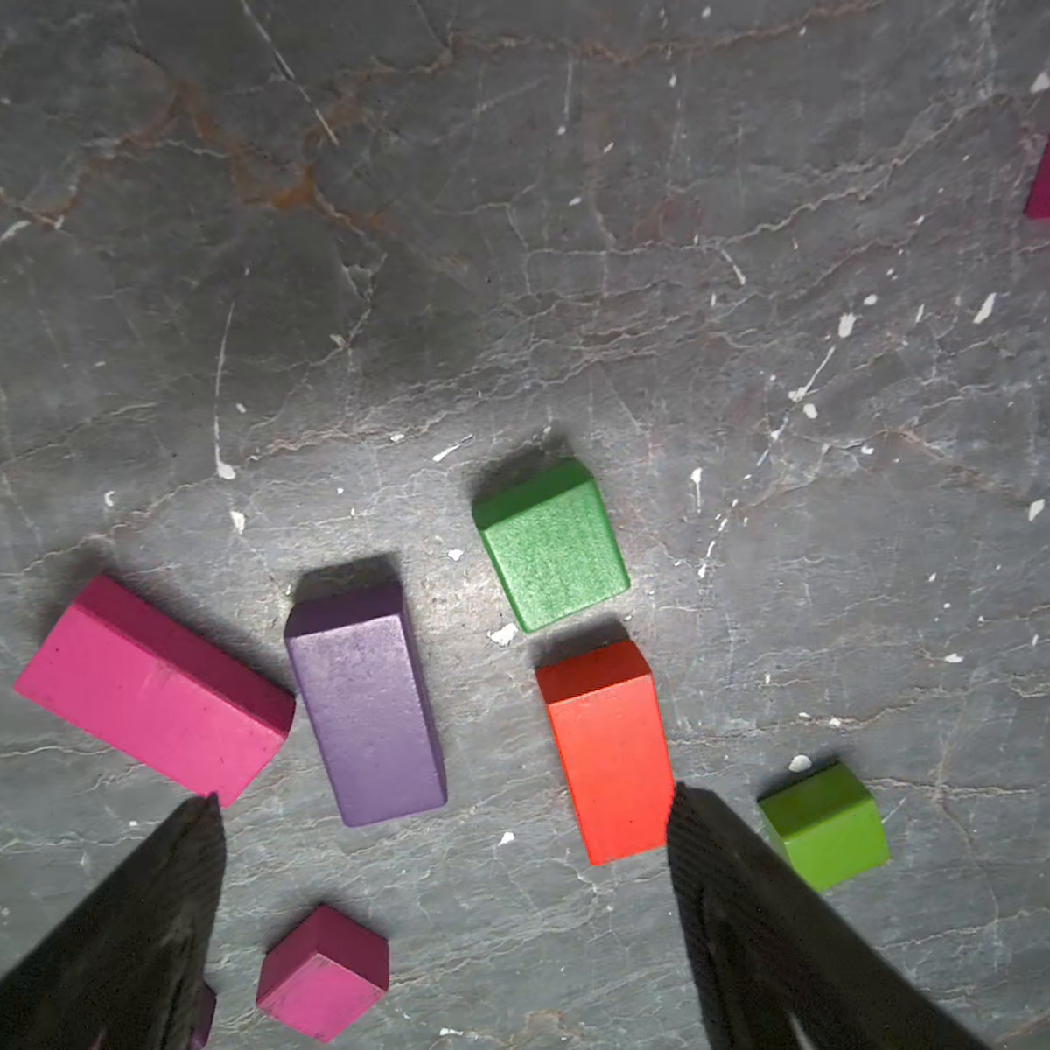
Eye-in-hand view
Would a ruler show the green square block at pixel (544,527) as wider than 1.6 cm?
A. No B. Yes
B
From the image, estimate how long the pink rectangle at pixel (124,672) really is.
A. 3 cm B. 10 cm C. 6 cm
C
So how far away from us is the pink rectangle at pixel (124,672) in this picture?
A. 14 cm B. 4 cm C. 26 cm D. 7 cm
A
